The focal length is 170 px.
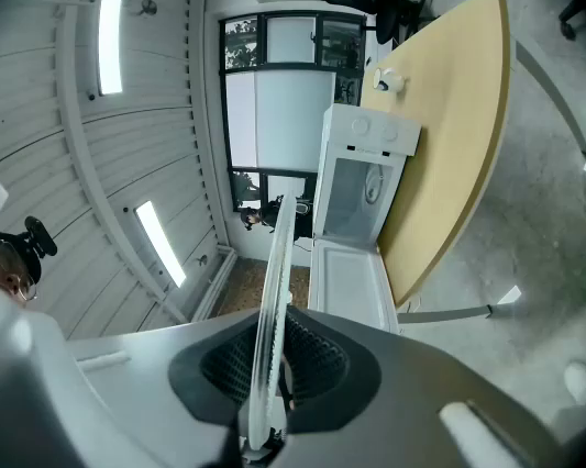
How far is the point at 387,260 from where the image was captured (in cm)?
52.2

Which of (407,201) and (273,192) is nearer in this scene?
(407,201)

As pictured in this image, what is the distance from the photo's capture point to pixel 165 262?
5.208 ft

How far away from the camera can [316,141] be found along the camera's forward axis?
231.0 centimetres

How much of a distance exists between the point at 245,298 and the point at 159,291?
161.8 centimetres

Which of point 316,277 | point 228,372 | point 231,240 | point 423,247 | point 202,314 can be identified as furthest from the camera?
point 231,240

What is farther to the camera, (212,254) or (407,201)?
(212,254)

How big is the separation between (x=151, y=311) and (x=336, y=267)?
2.54m

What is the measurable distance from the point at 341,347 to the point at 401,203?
526mm

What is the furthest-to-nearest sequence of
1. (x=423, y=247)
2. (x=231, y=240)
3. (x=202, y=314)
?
(x=231, y=240), (x=202, y=314), (x=423, y=247)

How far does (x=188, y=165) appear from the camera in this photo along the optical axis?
212.7cm

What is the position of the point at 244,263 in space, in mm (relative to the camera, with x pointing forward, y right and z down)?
(3636, -1091, 665)

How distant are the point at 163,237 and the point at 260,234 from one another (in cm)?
190.0

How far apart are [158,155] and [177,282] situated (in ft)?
5.34

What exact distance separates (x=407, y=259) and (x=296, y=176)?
8.268 feet

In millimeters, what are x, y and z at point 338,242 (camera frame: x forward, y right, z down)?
(596, 164, 30)

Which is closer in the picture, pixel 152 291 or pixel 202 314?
pixel 152 291

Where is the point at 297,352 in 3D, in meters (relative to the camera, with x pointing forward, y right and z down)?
(0.088, 0.003, 0.071)

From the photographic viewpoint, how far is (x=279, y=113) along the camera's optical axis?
83.66 inches

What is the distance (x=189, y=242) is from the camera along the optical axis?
8.024ft

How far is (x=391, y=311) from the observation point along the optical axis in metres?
0.39

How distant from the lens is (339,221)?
711 mm

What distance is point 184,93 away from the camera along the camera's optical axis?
1.60 metres
